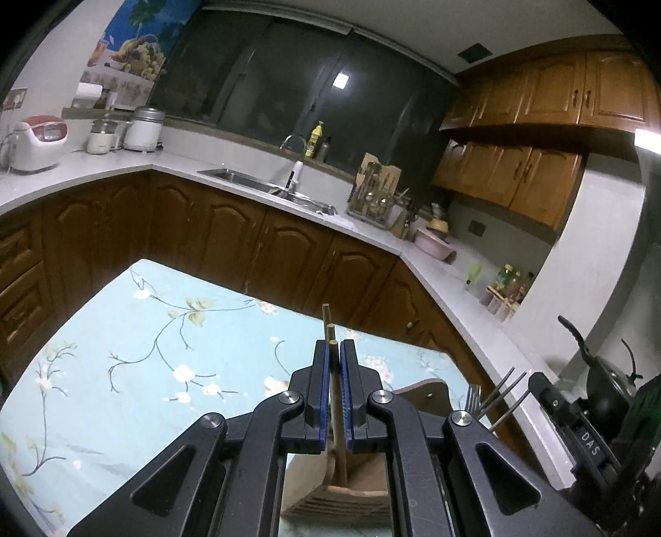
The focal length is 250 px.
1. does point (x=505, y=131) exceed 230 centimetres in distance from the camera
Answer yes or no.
No
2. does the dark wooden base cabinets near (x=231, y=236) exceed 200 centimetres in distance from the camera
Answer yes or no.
No
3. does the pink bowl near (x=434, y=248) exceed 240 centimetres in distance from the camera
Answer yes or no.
No
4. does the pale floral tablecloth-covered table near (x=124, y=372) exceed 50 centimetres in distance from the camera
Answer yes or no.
No
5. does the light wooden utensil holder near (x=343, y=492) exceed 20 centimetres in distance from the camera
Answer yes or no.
No
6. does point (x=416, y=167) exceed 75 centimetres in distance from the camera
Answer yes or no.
Yes
